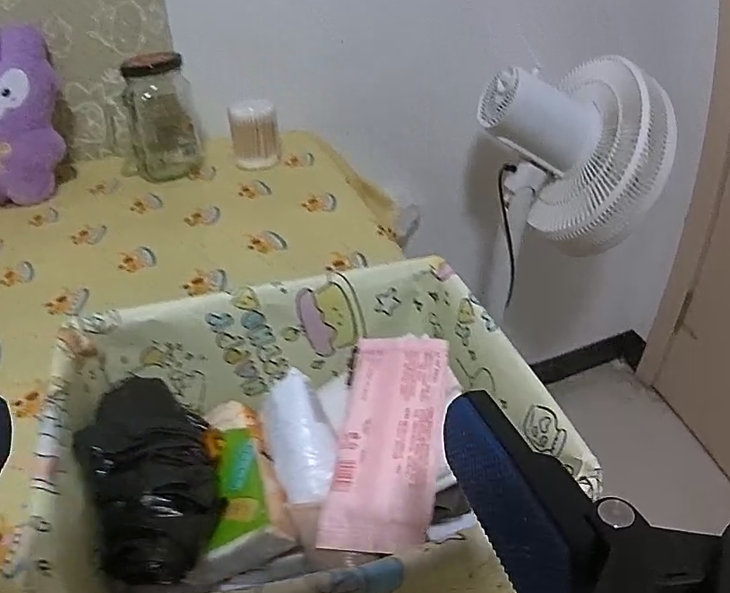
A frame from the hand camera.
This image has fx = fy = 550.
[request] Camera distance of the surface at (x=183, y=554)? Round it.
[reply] The surface at (x=183, y=554) sits about 0.18 meters away.
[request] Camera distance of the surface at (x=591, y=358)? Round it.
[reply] The surface at (x=591, y=358) sits about 1.36 meters away.
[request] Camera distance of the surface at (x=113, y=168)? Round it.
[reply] The surface at (x=113, y=168) sits about 0.63 meters away.
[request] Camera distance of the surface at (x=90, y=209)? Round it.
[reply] The surface at (x=90, y=209) sits about 0.54 meters away.
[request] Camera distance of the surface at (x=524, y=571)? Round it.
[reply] The surface at (x=524, y=571) sits about 0.08 meters away.
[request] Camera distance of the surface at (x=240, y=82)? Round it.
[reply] The surface at (x=240, y=82) sits about 0.68 meters away.
